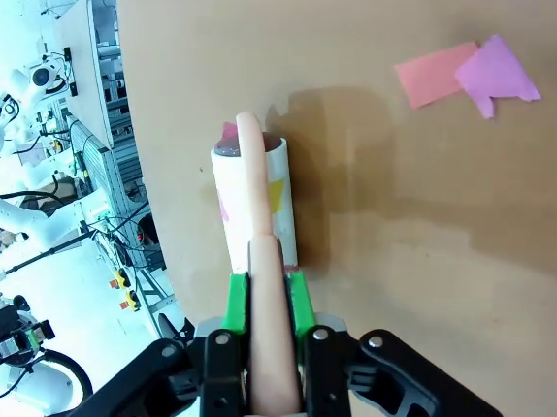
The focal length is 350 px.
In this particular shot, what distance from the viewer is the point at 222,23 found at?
0.213 m

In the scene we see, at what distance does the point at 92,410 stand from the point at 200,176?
0.260 metres

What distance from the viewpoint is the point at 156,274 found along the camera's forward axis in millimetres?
1683

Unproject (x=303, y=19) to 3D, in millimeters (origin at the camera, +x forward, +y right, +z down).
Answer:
(163, 13, -97)

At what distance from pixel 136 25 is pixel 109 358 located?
10.535 feet

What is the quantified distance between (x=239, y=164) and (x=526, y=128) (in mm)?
128

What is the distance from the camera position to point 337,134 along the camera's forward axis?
17.7 cm

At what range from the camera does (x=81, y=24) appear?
106.2 centimetres

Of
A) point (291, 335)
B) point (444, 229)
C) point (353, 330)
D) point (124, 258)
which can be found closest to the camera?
point (291, 335)

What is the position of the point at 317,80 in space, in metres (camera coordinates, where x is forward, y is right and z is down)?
(0.173, 0.020, -0.066)

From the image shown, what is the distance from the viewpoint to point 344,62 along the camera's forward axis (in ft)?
0.510

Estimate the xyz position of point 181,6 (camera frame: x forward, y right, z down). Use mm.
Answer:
(242, -77, -161)

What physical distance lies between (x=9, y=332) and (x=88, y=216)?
1061mm

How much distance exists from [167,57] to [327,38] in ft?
0.621

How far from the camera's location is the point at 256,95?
21.5 centimetres

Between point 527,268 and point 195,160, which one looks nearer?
point 527,268

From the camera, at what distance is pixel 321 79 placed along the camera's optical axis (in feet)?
0.560

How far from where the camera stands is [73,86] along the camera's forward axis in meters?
1.460

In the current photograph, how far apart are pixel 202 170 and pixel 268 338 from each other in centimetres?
22.5

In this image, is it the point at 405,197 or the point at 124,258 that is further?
the point at 124,258

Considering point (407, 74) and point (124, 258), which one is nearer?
point (407, 74)

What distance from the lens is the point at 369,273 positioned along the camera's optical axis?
0.197 meters

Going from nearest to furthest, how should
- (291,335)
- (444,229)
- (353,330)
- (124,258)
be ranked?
(291,335) < (444,229) < (353,330) < (124,258)
